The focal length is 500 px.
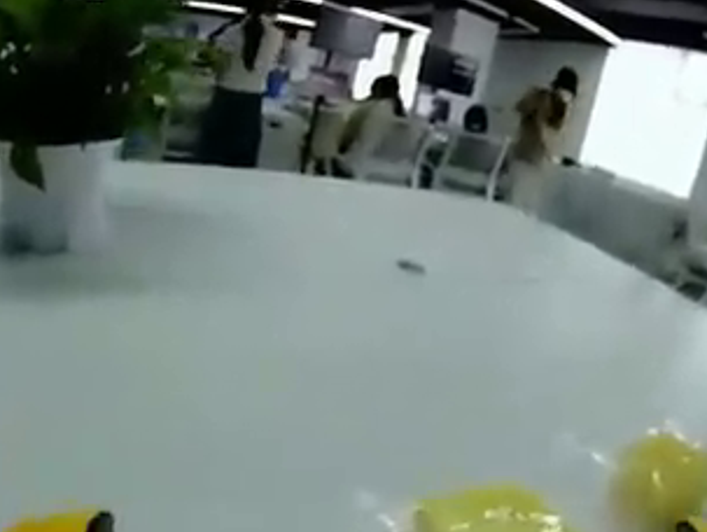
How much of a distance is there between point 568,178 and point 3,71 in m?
1.369

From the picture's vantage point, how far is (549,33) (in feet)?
18.577

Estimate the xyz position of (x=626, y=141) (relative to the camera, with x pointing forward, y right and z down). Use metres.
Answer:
(4.819, 3.019, -1.450)

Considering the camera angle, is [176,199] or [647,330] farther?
[176,199]

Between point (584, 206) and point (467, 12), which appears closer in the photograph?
point (584, 206)

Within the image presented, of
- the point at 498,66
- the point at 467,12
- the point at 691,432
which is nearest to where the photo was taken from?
the point at 691,432

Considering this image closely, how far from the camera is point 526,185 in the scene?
11.429ft

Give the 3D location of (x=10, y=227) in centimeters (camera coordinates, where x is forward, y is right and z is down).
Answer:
(47.1, -39.9, -5.0)

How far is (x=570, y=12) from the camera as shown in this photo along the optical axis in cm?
424.3

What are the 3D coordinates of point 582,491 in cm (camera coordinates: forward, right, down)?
(29.7, 16.0, 15.9)

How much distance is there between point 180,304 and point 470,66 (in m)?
3.748

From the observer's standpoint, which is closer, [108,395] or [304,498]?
[304,498]

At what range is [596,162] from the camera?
5.202 metres

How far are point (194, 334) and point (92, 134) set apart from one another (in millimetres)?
259

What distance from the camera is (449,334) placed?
0.504 metres

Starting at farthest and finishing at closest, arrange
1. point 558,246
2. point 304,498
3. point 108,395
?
point 558,246 → point 108,395 → point 304,498

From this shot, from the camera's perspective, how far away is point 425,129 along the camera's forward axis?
283.0cm

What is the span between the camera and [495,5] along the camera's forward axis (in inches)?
210.25

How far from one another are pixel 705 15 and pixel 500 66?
353.8 centimetres

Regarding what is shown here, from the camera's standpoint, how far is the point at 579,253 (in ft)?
3.406

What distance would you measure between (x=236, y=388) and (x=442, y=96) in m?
3.822

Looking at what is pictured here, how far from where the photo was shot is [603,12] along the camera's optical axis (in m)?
4.250

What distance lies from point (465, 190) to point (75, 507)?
339.8 centimetres
